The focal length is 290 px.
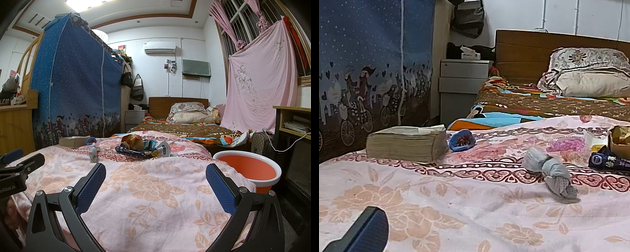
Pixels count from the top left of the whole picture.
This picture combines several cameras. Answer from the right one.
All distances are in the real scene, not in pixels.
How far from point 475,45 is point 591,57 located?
43.37 inches

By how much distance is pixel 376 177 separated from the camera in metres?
0.286

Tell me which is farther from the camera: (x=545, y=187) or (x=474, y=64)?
(x=474, y=64)

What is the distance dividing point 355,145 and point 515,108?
29.21 inches

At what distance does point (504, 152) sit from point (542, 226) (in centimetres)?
17.0

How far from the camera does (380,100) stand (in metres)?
1.216

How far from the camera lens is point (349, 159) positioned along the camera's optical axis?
0.330m

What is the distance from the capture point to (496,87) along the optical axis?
7.116ft

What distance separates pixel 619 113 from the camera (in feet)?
4.767

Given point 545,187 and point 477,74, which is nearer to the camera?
point 545,187

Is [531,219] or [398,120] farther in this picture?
[398,120]

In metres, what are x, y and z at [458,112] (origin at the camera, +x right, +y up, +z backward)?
(-0.140, 0.114, -2.456)

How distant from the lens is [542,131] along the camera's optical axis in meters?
0.451

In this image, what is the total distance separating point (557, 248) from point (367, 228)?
13.2 centimetres

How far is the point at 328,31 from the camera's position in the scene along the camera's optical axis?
80.5 centimetres

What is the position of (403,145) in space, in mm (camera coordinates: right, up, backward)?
(-89, -24, -349)

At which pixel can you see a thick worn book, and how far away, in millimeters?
[406,143], 350 millimeters

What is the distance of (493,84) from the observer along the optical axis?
7.363ft
